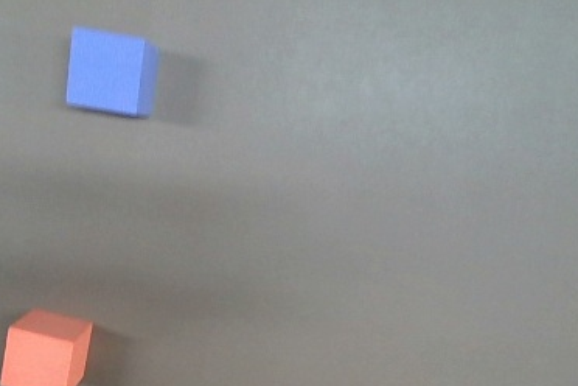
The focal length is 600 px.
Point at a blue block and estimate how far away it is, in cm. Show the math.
Location: (112, 67)
Edge pixels: (69, 67), (155, 78)
Size in pixels = sqrt((155 - 69)**2 + (78 - 67)**2) = 87 px
Actual size ~ 7.1 cm
Depth = focal length * actual size / size in pixels = 600 * 7.1 / 87 = 49.0 cm
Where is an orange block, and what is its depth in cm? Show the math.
Location: (47, 341)
Edge pixels: (6, 345), (84, 364)
Size in pixels = sqrt((84 - 6)**2 + (364 - 345)**2) = 80 px
Actual size ~ 7.4 cm
Depth = focal length * actual size / size in pixels = 600 * 7.4 / 80 = 55.5 cm
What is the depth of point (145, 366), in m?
0.613
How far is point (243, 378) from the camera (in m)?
0.612
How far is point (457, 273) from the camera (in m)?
0.574
